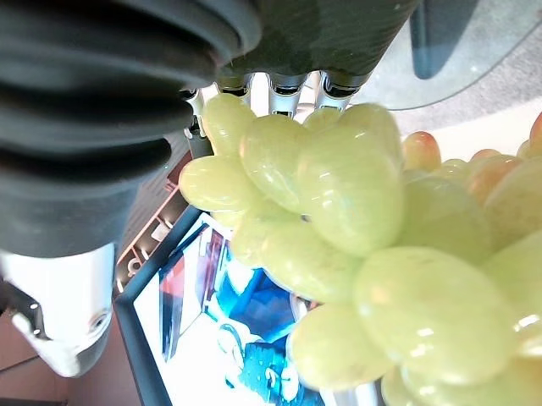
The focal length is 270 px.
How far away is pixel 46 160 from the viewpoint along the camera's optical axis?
4.3 centimetres

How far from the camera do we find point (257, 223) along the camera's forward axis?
65 millimetres

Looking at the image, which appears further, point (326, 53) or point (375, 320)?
point (326, 53)

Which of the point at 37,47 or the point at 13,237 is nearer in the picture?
the point at 37,47

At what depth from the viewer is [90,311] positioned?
0.232 ft

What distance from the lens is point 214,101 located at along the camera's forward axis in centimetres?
7.4

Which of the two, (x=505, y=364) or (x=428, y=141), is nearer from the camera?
(x=505, y=364)

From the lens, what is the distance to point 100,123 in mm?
39

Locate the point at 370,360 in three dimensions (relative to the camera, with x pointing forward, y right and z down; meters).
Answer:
(0.048, 0.021, 0.026)

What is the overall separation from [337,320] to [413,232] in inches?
0.91

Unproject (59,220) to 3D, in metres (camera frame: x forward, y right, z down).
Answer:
(0.049, -0.036, 0.001)

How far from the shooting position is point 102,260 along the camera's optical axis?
62mm

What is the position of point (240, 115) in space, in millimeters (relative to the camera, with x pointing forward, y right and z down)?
(73, -5, -27)

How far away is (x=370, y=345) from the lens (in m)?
0.05

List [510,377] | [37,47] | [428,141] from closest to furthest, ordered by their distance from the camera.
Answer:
[37,47] → [510,377] → [428,141]

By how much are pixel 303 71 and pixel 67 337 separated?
3.98 inches

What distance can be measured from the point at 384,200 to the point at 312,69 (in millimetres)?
48

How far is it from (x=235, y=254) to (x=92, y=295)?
3.7cm

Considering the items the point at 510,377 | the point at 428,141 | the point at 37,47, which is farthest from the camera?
the point at 428,141

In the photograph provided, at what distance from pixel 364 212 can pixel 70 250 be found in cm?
5.9

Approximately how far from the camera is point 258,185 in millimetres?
61

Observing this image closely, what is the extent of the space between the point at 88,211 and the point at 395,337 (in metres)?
0.06

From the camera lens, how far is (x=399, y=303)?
0.04 meters
